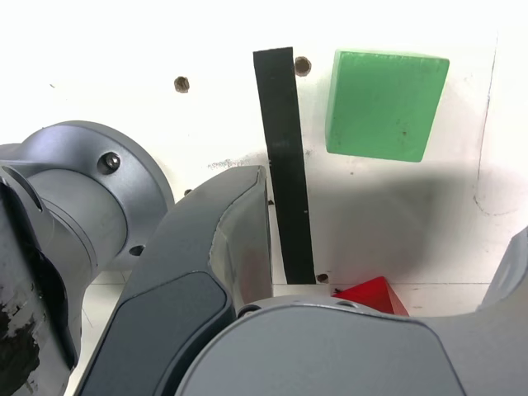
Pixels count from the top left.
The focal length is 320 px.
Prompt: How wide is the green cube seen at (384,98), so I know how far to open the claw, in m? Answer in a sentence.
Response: Edge to edge, the green cube seen at (384,98) spans 0.041m.

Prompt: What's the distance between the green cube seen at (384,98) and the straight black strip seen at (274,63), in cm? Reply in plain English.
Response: Straight-line distance, the green cube seen at (384,98) to the straight black strip seen at (274,63): 6.3cm.

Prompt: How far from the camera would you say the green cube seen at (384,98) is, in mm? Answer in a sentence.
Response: The camera sees the green cube seen at (384,98) at a depth of 124mm.

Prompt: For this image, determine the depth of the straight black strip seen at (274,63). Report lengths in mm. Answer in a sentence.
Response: Looking through the camera, the straight black strip seen at (274,63) is about 162mm away.

